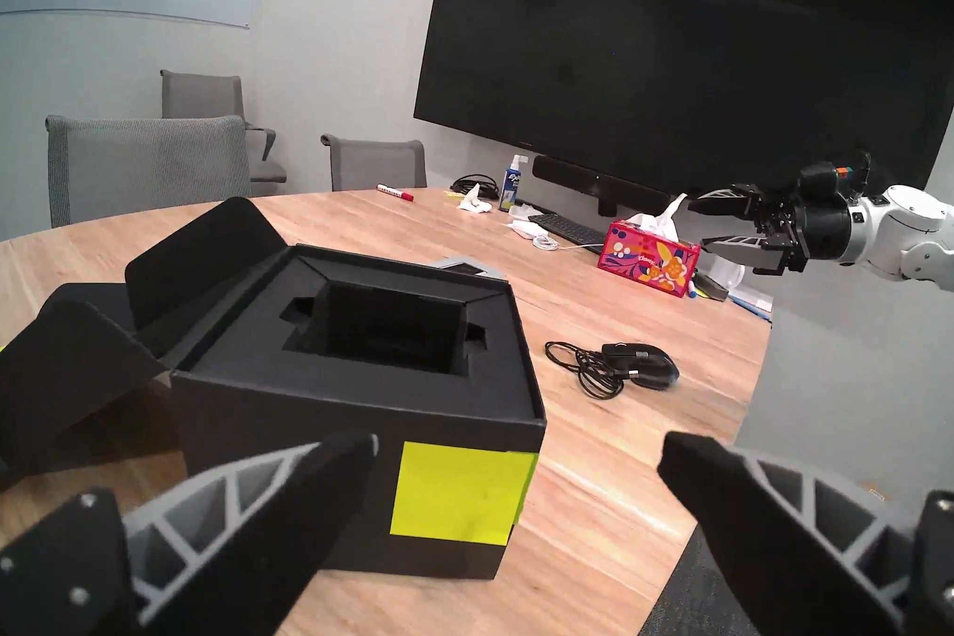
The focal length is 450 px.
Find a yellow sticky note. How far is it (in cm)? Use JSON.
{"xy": [457, 494], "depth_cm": 27.4}
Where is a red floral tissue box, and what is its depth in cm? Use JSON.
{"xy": [632, 252], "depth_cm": 112.8}
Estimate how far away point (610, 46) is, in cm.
129.9
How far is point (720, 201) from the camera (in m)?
0.542
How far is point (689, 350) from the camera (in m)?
0.820
